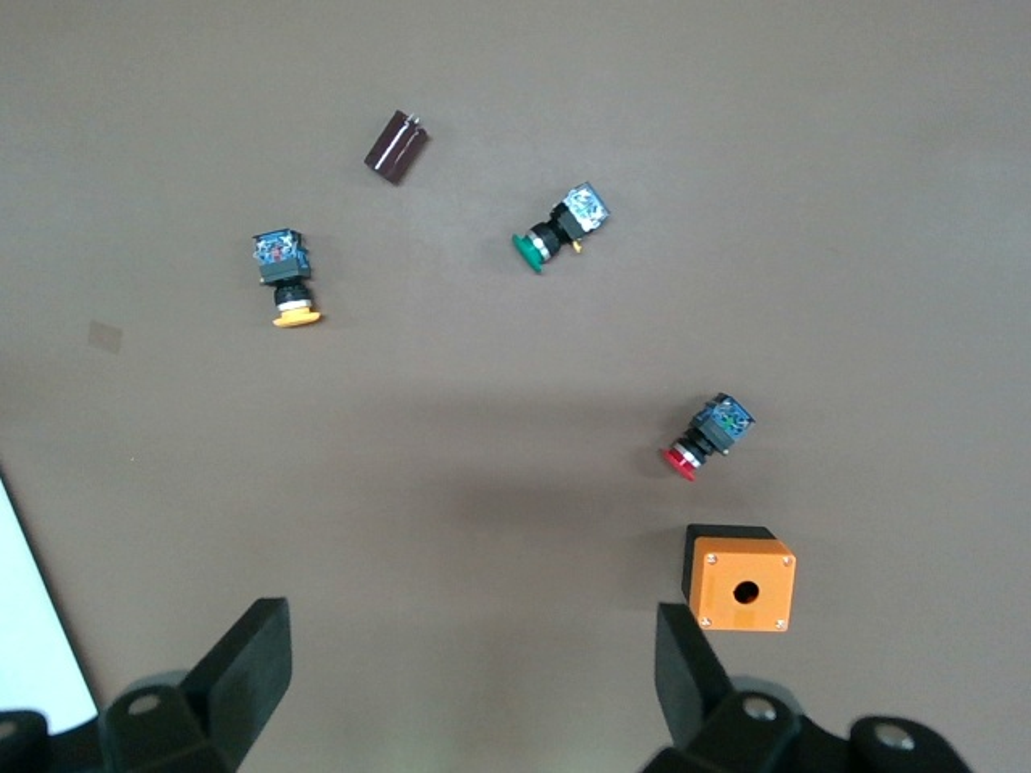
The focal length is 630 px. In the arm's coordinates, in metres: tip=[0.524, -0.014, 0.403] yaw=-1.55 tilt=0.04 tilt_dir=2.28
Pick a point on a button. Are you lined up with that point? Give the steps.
Button: pixel (287, 276)
Where the gripper would land: (517, 391)
Gap right in the picture ≈ -0.191 m
Gap up in the picture ≈ 0.106 m
Picture right, in the arm's axes = (cos(yaw), sin(yaw)) = (cos(-1.55), sin(-1.55)) = (0.021, -1.000)
Picture up, in the arm's axes = (-sin(yaw), cos(yaw)) = (1.000, 0.021)
Move = gap right * picture right + gap up * picture up = -0.191 * (0.021, -1.000) + 0.106 * (1.000, 0.021) = (0.102, 0.193) m
New position = tip + move = (0.524, -0.014) + (0.102, 0.193) = (0.626, 0.179) m
Distance to move = sqrt(0.102^2 + 0.193^2) = 0.218 m
Lined up (within 0.02 m)? 0.218 >= 0.02, so no
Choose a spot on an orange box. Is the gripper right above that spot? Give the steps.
Orange box: pixel (743, 583)
Where the gripper would land: (517, 391)
Gap right in the picture ≈ 0.194 m
Gap up in the picture ≈ -0.163 m
Picture right, in the arm's axes = (cos(yaw), sin(yaw)) = (cos(-1.55), sin(-1.55)) = (0.021, -1.000)
Picture up, in the arm's axes = (-sin(yaw), cos(yaw)) = (1.000, 0.021)
Move = gap right * picture right + gap up * picture up = 0.194 * (0.021, -1.000) + (-0.163) * (1.000, 0.021) = (-0.159, -0.197) m
New position = tip + move = (0.524, -0.014) + (-0.159, -0.197) = (0.365, -0.211) m
Distance to move = sqrt((-0.159)^2 + (-0.197)^2) = 0.253 m
Lined up (within 0.02 m)? 0.253 >= 0.02, so no
